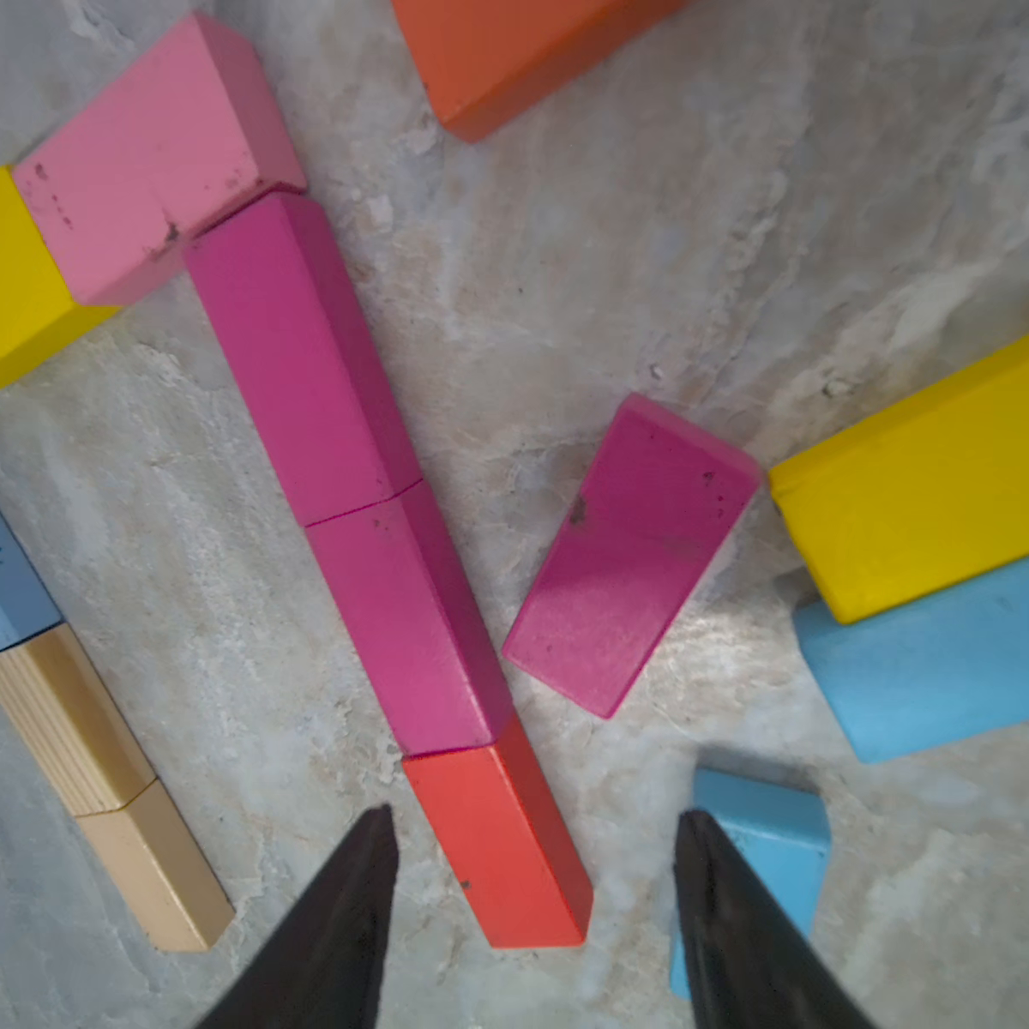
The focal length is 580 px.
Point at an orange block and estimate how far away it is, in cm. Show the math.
Pixel: (481, 791)
Edges: (453, 869), (564, 820)
Apparent size = √((564 - 453)² + (869 - 820)²) = 121 px
Real size ≈ 3.2 cm
Distance = focal length × real size / apparent size = 580 × 3.2 / 121 = 15.3 cm
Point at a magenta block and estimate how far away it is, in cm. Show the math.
Pixel: (384, 551)
Edges: (367, 507), (464, 747)
Apparent size = √((464 - 367)² + (747 - 507)²) = 259 px
Real size ≈ 5.9 cm
Distance = focal length × real size / apparent size = 580 × 5.9 / 259 = 13.2 cm
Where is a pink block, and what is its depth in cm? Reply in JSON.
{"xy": [172, 147], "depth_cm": 11.5}
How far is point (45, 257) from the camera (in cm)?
13.2
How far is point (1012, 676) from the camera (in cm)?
10.4
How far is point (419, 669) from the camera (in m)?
0.138
